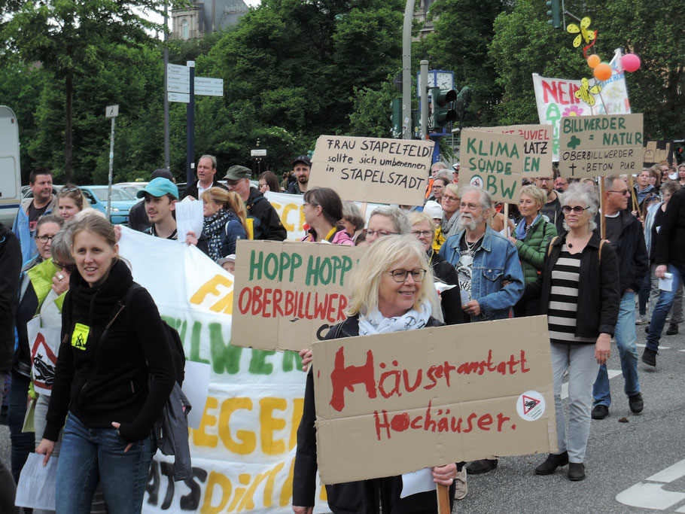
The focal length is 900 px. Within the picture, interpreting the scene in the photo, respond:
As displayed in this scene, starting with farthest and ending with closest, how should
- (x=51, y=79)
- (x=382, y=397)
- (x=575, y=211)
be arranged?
(x=51, y=79) → (x=575, y=211) → (x=382, y=397)

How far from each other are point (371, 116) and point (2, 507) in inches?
1367

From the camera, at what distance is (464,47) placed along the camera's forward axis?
171ft

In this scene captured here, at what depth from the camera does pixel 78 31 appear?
25.8 m

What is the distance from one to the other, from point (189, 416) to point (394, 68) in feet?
143

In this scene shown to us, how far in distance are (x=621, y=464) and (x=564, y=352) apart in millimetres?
825

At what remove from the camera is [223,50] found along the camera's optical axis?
48.4 m

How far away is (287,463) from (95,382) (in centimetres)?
170

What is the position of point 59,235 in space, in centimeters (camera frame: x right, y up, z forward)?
(-134, 10, 426)

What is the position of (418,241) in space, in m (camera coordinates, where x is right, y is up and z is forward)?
(0.27, 0.05, 3.24)

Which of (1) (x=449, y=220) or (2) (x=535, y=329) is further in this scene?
(1) (x=449, y=220)

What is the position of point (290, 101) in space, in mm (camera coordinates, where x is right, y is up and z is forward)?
(-2636, 7927, 46156)

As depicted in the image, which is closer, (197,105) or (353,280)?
(353,280)

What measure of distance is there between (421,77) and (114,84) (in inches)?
1236

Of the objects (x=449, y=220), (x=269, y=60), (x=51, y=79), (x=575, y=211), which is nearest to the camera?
(x=575, y=211)

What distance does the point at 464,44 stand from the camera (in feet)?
172

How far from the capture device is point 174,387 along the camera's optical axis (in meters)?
3.79

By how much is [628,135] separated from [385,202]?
3.07m

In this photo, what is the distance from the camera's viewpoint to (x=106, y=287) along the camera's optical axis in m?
3.57

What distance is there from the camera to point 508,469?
5.87 metres

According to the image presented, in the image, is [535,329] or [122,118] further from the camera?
[122,118]

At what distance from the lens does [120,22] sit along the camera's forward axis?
26.3m

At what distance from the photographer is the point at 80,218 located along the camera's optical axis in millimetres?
3746
